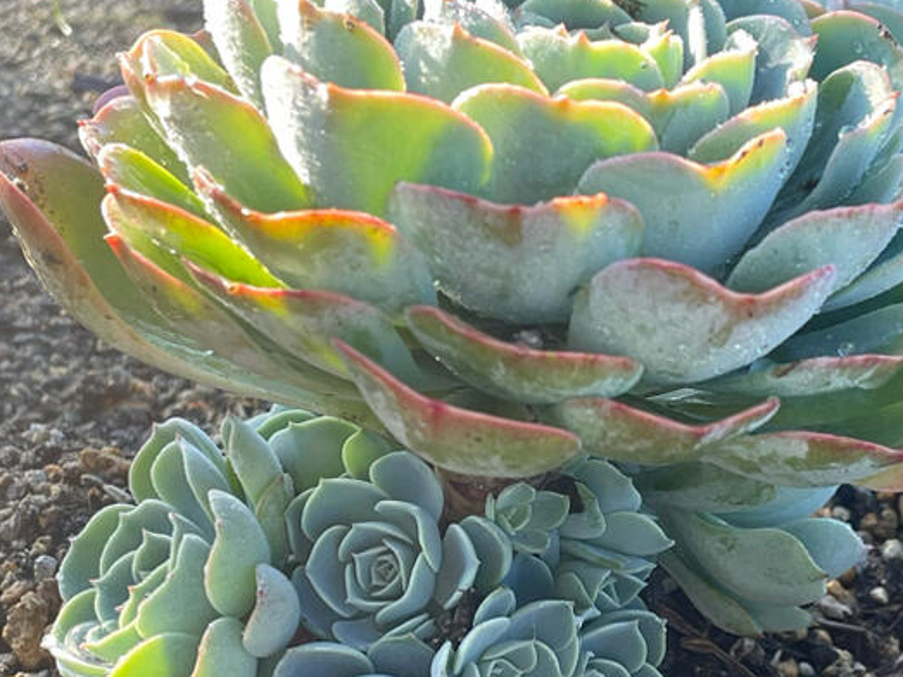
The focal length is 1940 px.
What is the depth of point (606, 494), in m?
0.43
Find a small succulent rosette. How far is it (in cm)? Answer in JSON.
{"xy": [185, 596], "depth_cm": 41.6}
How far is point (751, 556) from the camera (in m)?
0.44
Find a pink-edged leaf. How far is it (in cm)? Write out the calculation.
Pixel: (689, 316)
Endpoints: (572, 320), (817, 310)
Size in the image = √((817 - 572)² + (320 - 310)²) = 245 px
Actual size ≈ 4.4 cm
Depth = focal length · actual size / size in the image = 1940 · 4.4 / 245 = 34.8 cm
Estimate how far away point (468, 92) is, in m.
0.35
